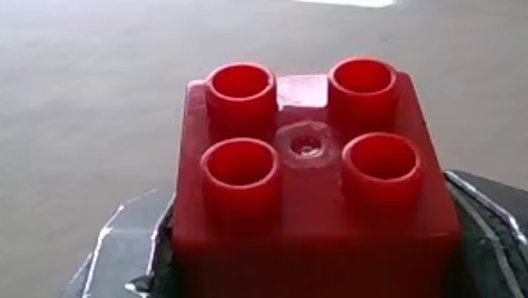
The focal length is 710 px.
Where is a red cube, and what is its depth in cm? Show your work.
Position in the image: (316, 231)
Edge pixels: (173, 245), (459, 236)
Apparent size = sqrt((459 - 173)**2 + (245 - 236)**2) = 286 px
Actual size ~ 2.9 cm
Depth = focal length * actual size / apparent size = 710 * 2.9 / 286 = 7.2 cm
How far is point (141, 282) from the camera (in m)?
0.069
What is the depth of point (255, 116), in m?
0.084
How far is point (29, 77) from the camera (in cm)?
18.1
